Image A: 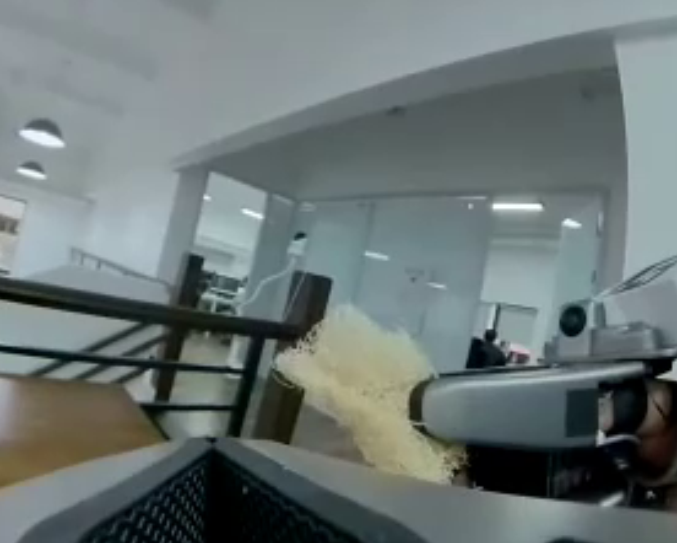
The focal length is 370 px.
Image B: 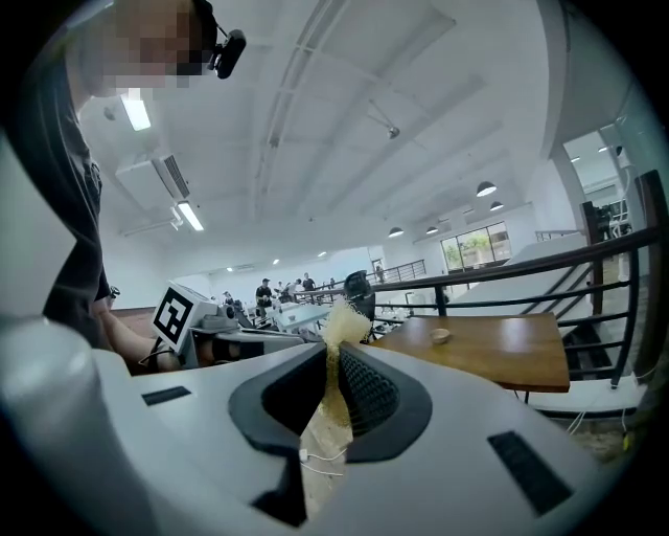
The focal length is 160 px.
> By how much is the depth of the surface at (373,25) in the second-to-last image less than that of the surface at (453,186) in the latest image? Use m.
2.73 m.
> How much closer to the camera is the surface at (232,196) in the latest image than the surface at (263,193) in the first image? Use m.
1.58 m.
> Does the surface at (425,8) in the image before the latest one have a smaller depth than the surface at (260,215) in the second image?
Yes.
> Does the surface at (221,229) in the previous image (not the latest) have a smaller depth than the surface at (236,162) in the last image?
No.
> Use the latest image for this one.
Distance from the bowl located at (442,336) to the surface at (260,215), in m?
About 4.75 m.
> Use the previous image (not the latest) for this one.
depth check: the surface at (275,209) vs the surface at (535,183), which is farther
The surface at (275,209).
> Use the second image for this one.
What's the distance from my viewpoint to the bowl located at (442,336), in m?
About 0.69 m.
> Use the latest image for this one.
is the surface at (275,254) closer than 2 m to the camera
No.
